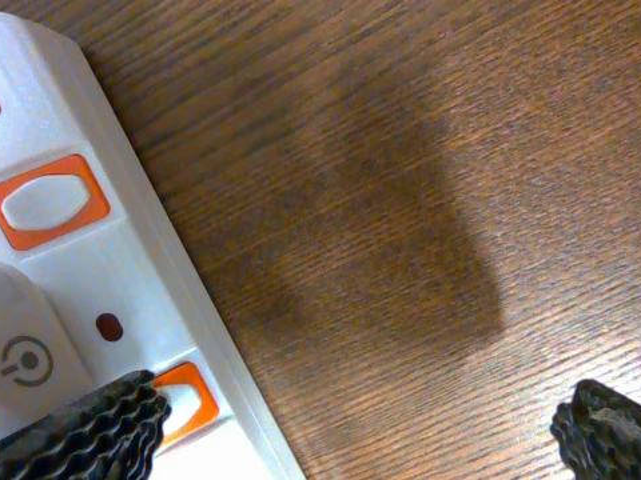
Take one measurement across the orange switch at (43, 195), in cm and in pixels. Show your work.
True size: about 1.6 cm
Edges: (33, 170), (60, 235)
Size in the image = sqrt((60 - 33)^2 + (235 - 170)^2) = 70 px
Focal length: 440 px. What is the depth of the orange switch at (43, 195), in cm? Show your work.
Depth = focal length * true size / size in the image = 440 * 1.6 / 70 = 10.1 cm
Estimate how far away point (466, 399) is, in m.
0.12
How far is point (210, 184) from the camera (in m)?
0.12
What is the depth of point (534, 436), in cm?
12.2
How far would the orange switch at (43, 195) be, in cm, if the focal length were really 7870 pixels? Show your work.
Depth = focal length * true size / size in the image = 7870 * 1.6 / 70 = 179.9 cm
